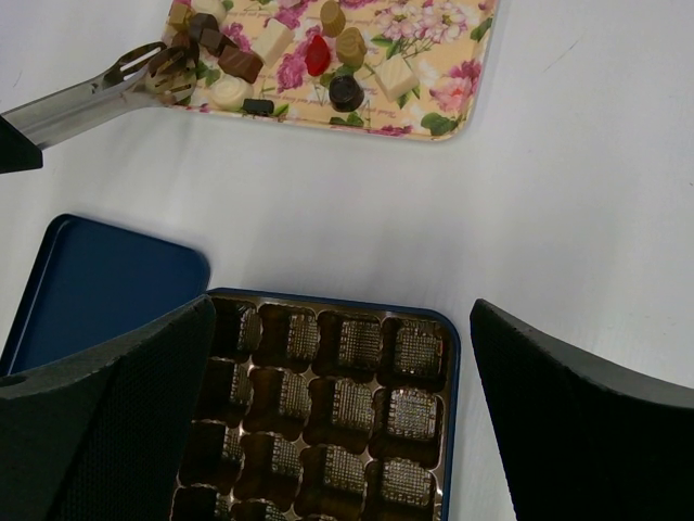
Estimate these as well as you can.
For the box at x=450, y=347 versus the chocolate at x=347, y=91, the deeper object is the chocolate.
Side to side, the width of the chocolate at x=347, y=91 is about 2.5cm.
The bench at x=564, y=195 lies at roughly 29.3cm from the camera.
The distance from the camera to the tray at x=434, y=124 is 32.4cm.
As the crow flies, the box at x=450, y=347 to the chocolate at x=347, y=91 is 21.0cm.
